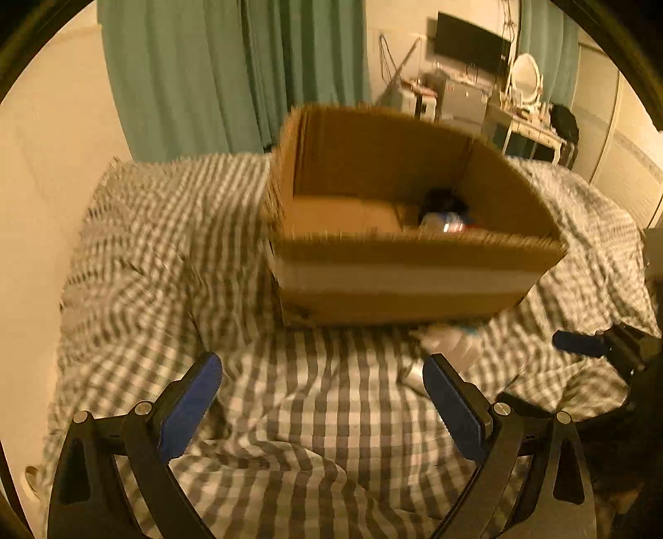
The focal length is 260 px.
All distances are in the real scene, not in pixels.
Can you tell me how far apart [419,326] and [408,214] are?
19.3 cm

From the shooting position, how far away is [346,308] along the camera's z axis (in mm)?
195

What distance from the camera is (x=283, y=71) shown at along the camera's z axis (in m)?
1.469

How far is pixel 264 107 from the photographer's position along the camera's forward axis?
1.666 meters

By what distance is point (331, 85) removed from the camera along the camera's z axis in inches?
60.92

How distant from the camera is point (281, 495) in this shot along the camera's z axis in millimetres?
135

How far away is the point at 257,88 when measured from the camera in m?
1.502

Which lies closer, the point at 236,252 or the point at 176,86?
the point at 236,252

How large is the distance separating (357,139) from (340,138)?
0.022 metres

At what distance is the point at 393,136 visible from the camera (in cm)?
29.5

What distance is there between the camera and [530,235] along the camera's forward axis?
0.209 m

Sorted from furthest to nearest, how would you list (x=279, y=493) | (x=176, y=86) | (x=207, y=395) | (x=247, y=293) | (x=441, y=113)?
1. (x=441, y=113)
2. (x=176, y=86)
3. (x=247, y=293)
4. (x=279, y=493)
5. (x=207, y=395)

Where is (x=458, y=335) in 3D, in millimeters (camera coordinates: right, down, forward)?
(132, 52, 222)

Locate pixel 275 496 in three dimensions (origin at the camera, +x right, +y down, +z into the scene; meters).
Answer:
(-0.035, 0.155, 0.134)

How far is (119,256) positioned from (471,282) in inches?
16.28

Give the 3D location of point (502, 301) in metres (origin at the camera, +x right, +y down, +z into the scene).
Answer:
(0.186, 0.020, 0.218)

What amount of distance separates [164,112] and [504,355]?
46.87 inches

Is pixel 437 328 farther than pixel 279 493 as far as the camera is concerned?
Yes

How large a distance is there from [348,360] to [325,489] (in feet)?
0.382

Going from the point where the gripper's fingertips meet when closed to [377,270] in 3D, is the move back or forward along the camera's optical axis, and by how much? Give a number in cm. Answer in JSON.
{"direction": "forward", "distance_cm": 2.5}

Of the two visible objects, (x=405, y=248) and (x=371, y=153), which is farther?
(x=371, y=153)

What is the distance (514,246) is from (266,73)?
216.6cm

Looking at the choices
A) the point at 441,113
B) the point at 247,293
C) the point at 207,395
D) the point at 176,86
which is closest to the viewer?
the point at 207,395

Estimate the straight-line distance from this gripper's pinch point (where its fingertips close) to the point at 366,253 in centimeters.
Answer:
5.8

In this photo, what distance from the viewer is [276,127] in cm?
187.0

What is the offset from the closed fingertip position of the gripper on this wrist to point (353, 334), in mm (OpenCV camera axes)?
(30, 16, 116)

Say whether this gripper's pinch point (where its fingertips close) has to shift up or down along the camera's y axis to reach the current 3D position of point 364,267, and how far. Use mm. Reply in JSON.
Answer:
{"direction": "up", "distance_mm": 44}
